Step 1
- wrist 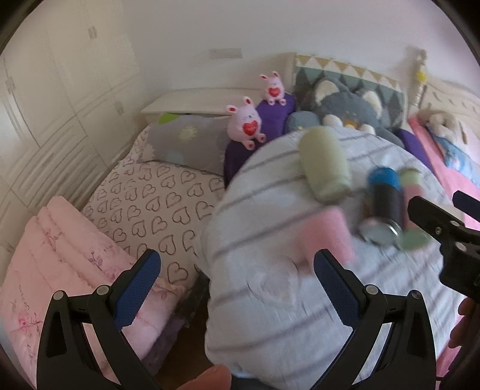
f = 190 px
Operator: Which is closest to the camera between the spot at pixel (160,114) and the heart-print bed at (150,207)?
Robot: heart-print bed at (150,207)
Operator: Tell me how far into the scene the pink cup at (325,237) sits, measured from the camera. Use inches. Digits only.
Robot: 7.0
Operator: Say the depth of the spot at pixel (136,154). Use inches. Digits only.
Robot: 45.0
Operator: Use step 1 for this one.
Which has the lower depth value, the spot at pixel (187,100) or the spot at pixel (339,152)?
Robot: spot at pixel (339,152)
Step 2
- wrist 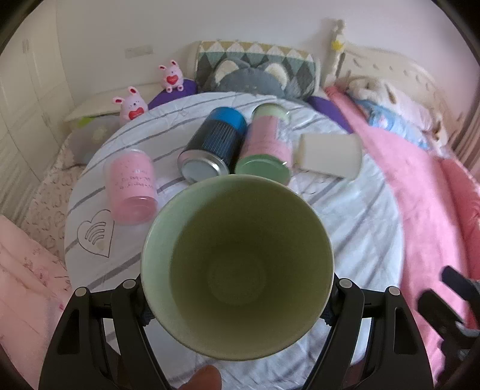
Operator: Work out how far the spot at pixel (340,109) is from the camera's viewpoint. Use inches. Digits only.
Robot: 30.5
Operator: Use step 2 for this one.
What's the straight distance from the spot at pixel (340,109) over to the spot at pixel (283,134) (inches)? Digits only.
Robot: 32.8
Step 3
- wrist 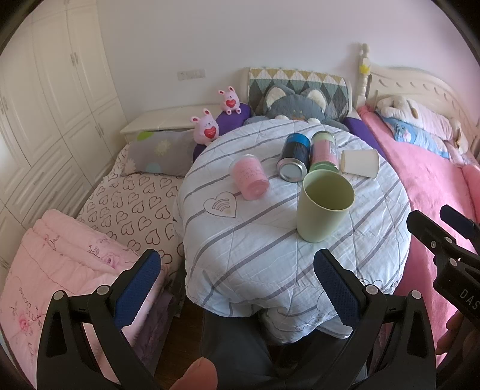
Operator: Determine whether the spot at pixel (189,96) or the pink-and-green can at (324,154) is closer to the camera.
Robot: pink-and-green can at (324,154)
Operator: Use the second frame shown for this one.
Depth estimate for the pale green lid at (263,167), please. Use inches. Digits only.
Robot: 7.8
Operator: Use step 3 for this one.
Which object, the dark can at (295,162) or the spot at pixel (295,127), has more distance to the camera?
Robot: spot at pixel (295,127)
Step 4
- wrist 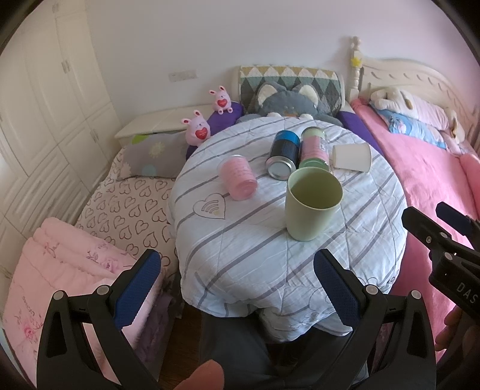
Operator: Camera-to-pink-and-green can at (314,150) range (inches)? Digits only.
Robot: 13.4
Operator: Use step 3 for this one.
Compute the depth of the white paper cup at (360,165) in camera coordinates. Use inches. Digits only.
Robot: 13.6
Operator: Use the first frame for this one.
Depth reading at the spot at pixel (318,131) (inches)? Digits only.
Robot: 10.4
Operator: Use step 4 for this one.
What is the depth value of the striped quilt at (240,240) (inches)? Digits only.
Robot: 11.7
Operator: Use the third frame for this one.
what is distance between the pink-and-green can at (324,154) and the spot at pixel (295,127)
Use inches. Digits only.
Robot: 9.8
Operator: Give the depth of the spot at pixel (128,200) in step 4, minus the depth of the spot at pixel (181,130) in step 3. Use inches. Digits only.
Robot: -7.2
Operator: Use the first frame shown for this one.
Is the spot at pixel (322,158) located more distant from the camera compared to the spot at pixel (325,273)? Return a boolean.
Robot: true
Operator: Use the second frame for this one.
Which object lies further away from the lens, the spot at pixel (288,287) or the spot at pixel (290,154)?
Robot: spot at pixel (290,154)
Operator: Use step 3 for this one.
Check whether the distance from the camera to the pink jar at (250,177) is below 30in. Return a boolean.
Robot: true
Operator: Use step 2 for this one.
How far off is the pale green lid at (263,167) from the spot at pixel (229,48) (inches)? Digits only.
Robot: 38.3
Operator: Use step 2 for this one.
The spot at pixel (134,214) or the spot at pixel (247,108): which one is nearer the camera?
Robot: spot at pixel (134,214)
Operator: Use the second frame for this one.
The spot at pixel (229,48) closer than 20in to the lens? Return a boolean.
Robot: false
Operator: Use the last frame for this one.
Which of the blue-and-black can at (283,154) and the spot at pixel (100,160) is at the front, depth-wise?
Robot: blue-and-black can at (283,154)
